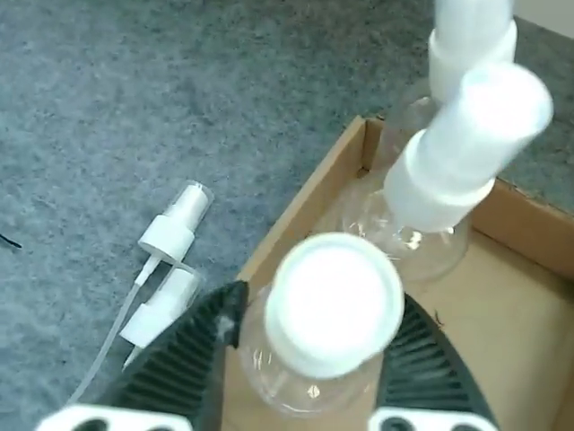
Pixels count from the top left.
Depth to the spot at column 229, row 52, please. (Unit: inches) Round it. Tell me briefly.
I'd say 10 inches.
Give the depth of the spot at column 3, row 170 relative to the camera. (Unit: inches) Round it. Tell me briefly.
That's 9 inches.
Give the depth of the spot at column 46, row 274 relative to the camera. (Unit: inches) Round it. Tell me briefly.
It's 8 inches away.
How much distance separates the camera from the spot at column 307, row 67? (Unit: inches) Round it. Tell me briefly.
10 inches.
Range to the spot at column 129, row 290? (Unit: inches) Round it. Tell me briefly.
The spot at column 129, row 290 sits about 8 inches away.
